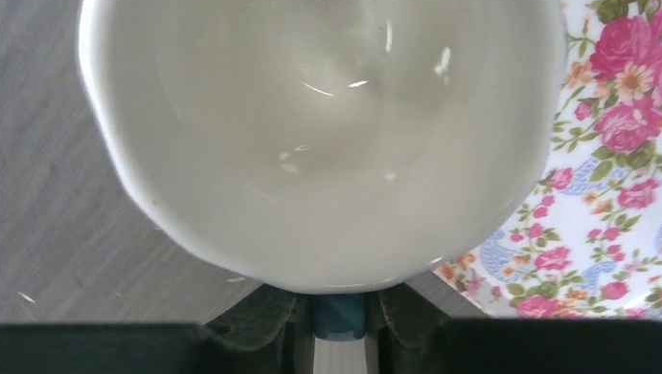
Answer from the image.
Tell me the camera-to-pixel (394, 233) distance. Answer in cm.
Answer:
10
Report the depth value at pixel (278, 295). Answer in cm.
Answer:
10
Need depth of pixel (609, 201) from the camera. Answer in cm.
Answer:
21
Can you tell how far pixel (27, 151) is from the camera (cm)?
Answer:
20
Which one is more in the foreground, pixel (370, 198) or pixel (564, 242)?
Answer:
pixel (370, 198)
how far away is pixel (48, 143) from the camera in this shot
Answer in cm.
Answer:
20
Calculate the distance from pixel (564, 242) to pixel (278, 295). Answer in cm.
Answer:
19
